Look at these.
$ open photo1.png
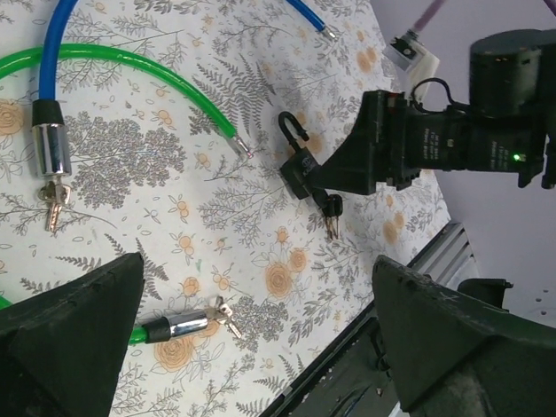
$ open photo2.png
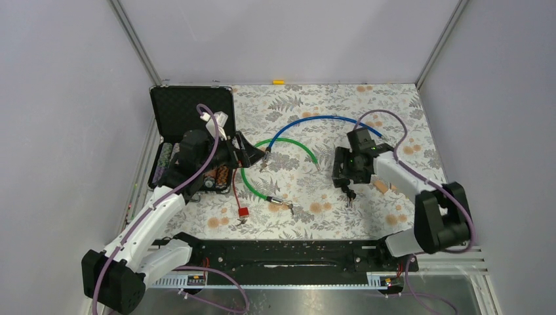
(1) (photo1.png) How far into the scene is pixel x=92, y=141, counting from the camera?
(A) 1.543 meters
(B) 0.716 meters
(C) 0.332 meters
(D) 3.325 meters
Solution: (C) 0.332 meters
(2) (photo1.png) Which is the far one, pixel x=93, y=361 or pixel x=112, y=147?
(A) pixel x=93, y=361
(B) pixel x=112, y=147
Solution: (B) pixel x=112, y=147
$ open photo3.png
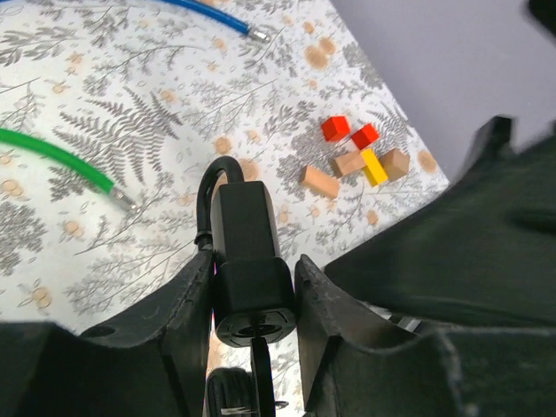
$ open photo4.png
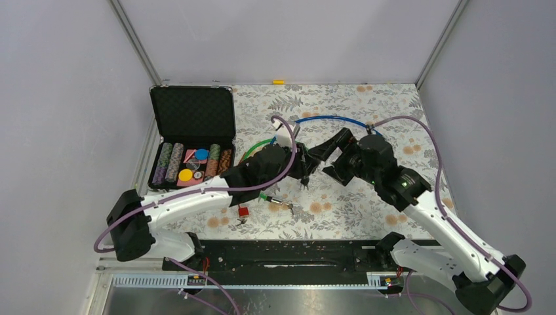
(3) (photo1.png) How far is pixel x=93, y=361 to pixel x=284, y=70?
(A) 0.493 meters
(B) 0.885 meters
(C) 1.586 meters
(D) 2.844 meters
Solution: (A) 0.493 meters
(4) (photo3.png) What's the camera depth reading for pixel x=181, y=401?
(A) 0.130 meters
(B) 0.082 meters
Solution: (B) 0.082 meters
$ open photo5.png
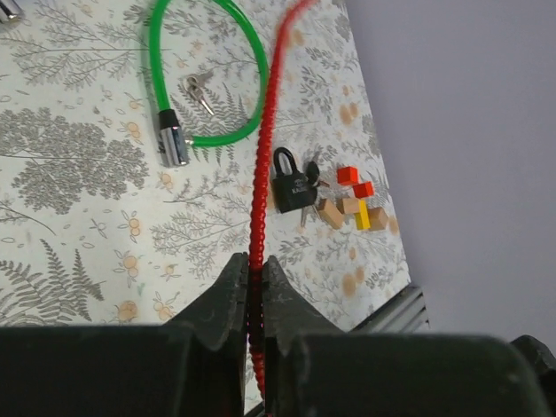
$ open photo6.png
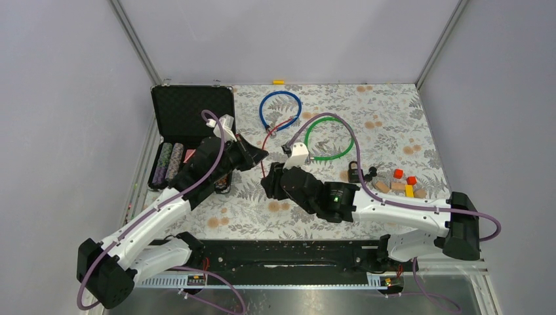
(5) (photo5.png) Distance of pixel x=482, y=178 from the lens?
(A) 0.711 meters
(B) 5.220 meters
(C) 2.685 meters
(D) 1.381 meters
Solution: (A) 0.711 meters
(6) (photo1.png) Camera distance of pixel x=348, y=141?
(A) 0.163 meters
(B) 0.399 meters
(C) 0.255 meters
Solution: (B) 0.399 meters
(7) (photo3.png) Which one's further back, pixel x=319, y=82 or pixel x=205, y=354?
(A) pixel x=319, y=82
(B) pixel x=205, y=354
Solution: (A) pixel x=319, y=82
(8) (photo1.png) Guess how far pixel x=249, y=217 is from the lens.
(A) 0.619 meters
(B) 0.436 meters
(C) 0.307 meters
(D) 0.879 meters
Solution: (B) 0.436 meters
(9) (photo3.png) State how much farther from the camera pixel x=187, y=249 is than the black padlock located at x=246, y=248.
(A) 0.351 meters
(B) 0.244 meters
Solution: (B) 0.244 meters
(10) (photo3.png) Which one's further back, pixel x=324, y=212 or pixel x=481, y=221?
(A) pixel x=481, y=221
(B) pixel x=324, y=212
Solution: (B) pixel x=324, y=212
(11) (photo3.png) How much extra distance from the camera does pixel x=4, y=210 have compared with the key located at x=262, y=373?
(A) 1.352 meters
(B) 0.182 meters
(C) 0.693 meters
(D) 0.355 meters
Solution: (B) 0.182 meters
